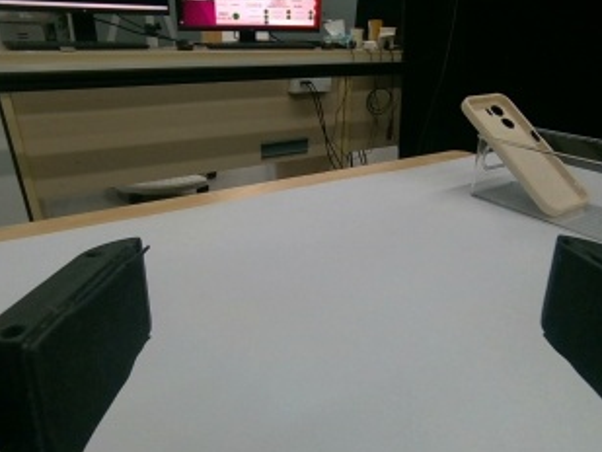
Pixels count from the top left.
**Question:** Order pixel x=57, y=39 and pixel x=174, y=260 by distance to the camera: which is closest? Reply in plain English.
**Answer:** Of pixel x=174, y=260 and pixel x=57, y=39, the one nearer the lens is pixel x=174, y=260.

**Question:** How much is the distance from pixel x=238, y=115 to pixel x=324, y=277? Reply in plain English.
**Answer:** As the crow flies, pixel x=238, y=115 to pixel x=324, y=277 is 130 cm.

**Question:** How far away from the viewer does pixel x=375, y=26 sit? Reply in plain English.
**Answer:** Pixel x=375, y=26 sits 178 cm from the camera.

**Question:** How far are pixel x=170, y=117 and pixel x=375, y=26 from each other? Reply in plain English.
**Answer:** The direct distance between pixel x=170, y=117 and pixel x=375, y=26 works out to 96 cm.

